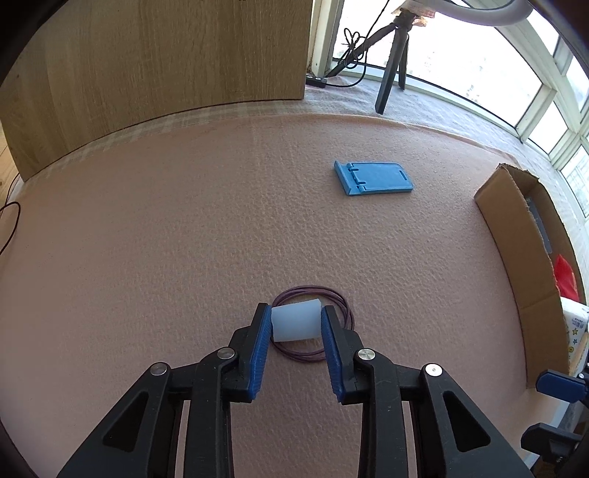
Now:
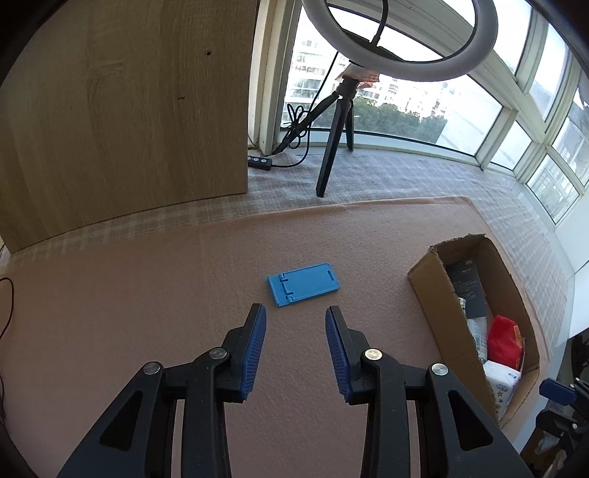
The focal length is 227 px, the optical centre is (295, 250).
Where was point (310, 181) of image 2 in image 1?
[367, 102]
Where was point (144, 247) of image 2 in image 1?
[182, 137]
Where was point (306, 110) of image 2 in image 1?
[363, 36]
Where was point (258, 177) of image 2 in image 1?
[314, 90]
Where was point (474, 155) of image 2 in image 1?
[514, 126]
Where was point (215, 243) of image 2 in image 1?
[269, 132]
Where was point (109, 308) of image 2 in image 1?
[126, 199]
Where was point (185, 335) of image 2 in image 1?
[224, 219]
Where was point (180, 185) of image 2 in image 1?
[230, 83]
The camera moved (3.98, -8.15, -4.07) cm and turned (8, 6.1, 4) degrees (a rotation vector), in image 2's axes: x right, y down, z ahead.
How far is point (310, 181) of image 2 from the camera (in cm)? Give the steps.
Match in image 1: (367, 102)
Lens distortion: too large to triangulate
Depth ≈ 36.6 cm
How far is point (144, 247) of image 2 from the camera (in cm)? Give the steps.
Match in image 1: (182, 137)
Lens distortion: too large to triangulate
Depth ≈ 24.4 cm
